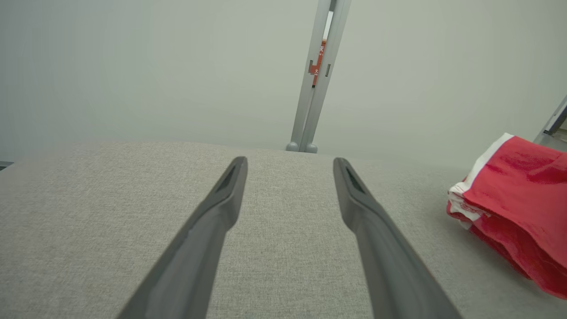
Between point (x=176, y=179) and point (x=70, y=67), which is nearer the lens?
That's point (x=176, y=179).
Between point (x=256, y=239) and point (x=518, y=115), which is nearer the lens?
That's point (x=256, y=239).
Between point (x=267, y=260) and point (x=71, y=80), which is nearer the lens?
That's point (x=267, y=260).
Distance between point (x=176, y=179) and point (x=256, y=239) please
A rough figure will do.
Just about 0.14 m.
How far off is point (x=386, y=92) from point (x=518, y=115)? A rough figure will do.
It comes to 0.58 m.
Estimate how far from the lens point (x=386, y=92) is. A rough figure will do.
It's about 0.68 m away.
